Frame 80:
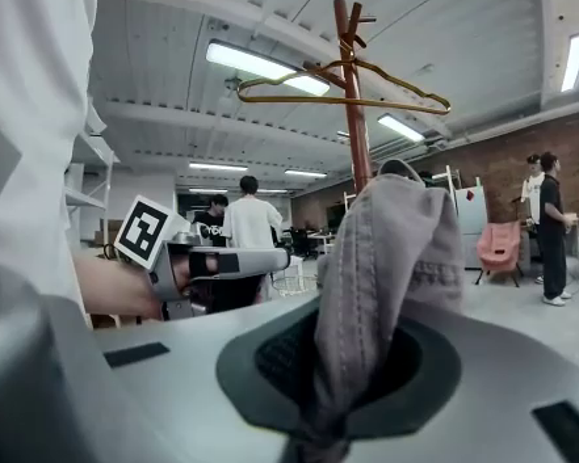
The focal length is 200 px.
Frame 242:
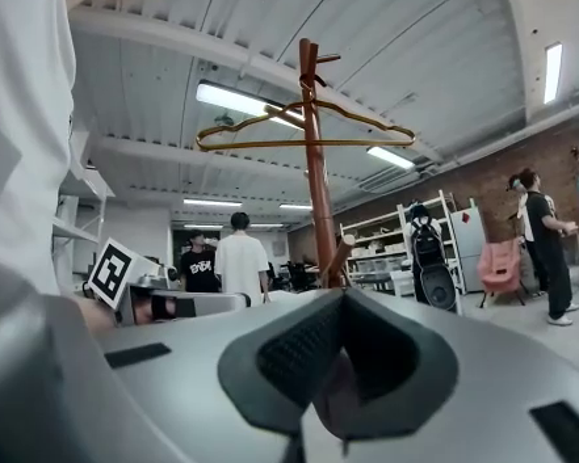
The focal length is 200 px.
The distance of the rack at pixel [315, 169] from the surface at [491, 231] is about 4.2 meters.
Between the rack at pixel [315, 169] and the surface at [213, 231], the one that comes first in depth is the rack at pixel [315, 169].
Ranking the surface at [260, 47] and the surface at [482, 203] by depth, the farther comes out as the surface at [482, 203].
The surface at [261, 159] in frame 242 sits 3.4 meters from the camera.
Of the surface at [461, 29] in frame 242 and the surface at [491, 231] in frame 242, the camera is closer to the surface at [461, 29] in frame 242.
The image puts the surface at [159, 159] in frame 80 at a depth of 4.3 meters.
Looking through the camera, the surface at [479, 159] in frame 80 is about 2.5 meters away.
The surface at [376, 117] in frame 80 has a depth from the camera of 2.7 meters.
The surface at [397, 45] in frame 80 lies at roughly 1.2 meters from the camera.
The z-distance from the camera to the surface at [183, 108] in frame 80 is 2.5 meters.
